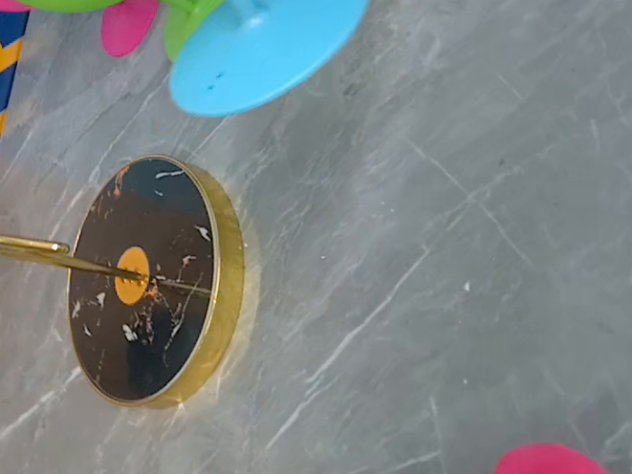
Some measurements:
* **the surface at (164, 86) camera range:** 462 millimeters
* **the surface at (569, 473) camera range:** 243 millimeters
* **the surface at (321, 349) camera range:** 350 millimeters
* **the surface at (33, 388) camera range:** 498 millimeters
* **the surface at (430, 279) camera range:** 325 millimeters
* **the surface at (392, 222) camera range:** 340 millimeters
